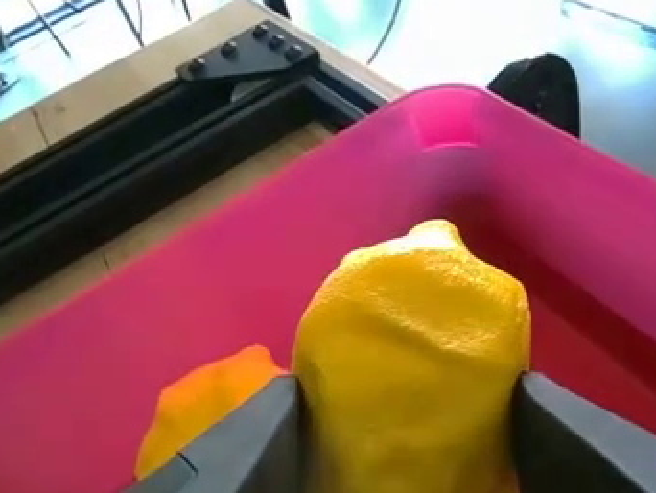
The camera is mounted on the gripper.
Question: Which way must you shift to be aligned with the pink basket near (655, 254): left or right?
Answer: right

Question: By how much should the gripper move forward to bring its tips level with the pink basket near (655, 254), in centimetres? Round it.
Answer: 4 centimetres

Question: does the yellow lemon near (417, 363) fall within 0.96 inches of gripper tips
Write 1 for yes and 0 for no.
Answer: 1

